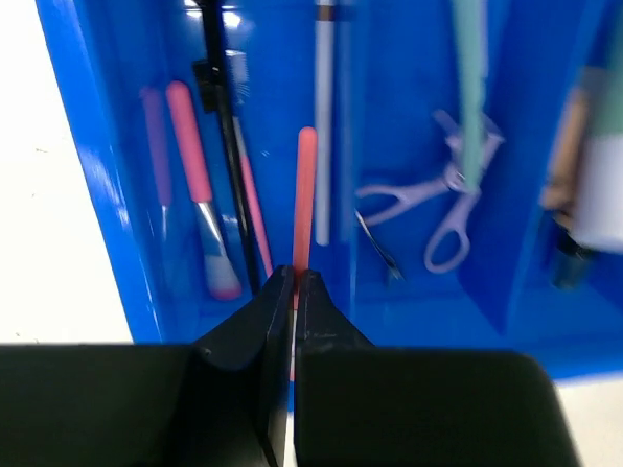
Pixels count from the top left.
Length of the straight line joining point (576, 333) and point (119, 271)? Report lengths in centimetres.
22.7 centimetres.
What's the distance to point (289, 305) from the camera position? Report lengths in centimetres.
10.8 centimetres.
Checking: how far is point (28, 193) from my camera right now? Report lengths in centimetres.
21.0 centimetres.
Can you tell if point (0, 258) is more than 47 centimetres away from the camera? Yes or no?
No.
